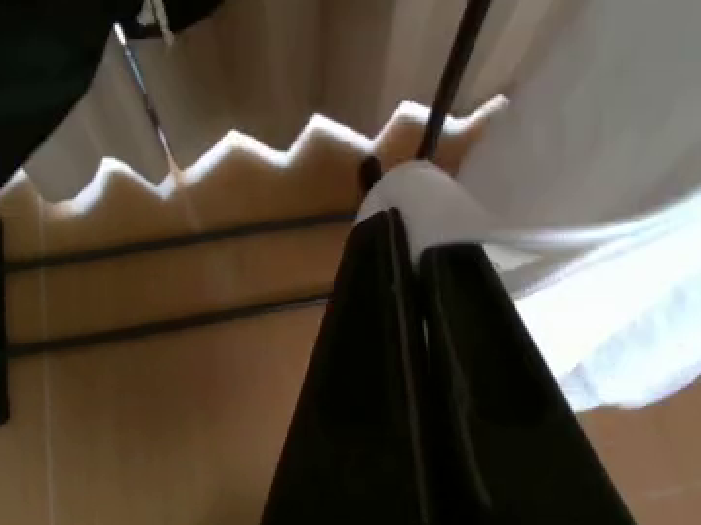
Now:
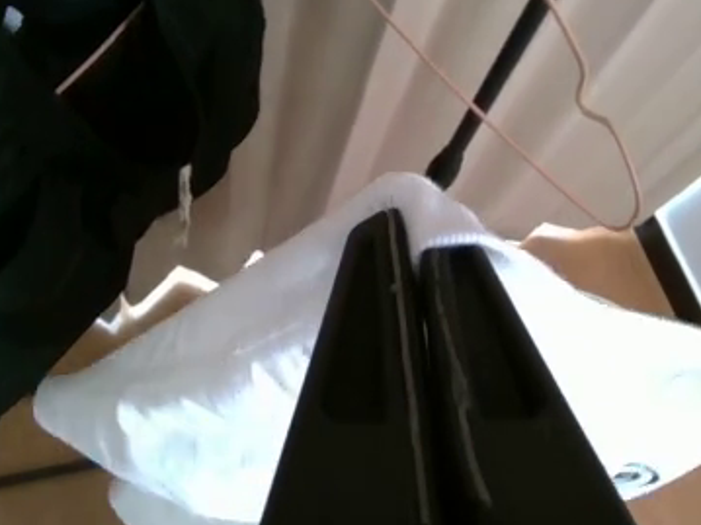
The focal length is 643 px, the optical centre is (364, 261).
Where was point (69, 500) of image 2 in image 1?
[125, 365]
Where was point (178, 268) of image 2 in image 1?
[232, 132]
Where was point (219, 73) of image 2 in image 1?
out of view
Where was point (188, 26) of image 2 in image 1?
out of view
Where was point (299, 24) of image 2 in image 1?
out of view
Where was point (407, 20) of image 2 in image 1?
out of view
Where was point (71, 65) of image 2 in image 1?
out of view
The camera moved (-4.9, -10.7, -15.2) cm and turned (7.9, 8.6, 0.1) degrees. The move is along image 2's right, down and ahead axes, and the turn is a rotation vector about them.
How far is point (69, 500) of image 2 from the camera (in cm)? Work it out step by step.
In image 1: (125, 365)
Lens distortion: small
With the camera's turn undone = (125, 365) rotated by (-7.9, -8.6, -0.1) degrees = (-3, 471)
Parallax in x = -3 − 69 = -72 px
Pixels from centre = -3 − 364 = -367 px
Depth = (focal length × move right − pixels from centre × move ahead) ÷ parallax = (643 × (-4.9) − (-367) × (-15.2)) ÷ (-72) = (-3150.7 − 5578.4) ÷ (-72) = -8729.1 ÷ (-72) = 121.2 cm
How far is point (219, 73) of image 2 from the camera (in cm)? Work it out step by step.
In image 1: out of view, so can't triangulate
Depth by eye ≈ 64.5 cm
